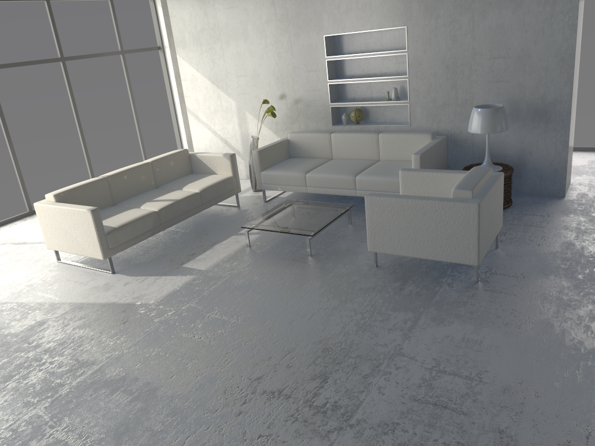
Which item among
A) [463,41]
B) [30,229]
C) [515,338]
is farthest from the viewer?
[30,229]

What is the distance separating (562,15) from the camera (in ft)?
14.3

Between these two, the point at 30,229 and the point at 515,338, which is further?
the point at 30,229

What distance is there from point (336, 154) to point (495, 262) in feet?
7.99

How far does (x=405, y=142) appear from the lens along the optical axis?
5249 millimetres

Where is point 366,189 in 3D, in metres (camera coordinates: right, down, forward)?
(0.67, -0.32, 4.99)

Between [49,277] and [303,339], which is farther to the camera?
[49,277]

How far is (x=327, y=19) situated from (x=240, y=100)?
61.3 inches

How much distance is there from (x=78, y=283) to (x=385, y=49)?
12.5ft

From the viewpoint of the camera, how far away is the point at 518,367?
8.67 feet

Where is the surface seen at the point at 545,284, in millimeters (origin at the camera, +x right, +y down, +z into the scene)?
(1633, 408, 3395)

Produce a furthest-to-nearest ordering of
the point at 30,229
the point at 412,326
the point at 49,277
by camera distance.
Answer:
the point at 30,229 → the point at 49,277 → the point at 412,326

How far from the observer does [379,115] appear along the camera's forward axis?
228 inches

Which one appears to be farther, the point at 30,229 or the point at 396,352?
the point at 30,229

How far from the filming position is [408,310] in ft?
10.8

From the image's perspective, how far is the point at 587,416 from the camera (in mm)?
2284

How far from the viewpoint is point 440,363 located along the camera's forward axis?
274 cm

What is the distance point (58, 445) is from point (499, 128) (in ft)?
13.3

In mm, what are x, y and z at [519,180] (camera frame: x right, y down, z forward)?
(2164, -417, 5030)

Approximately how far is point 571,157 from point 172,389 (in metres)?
4.33

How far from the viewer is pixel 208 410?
260 centimetres

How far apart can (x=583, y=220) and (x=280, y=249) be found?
2.55 m

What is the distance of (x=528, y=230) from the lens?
4.25 m
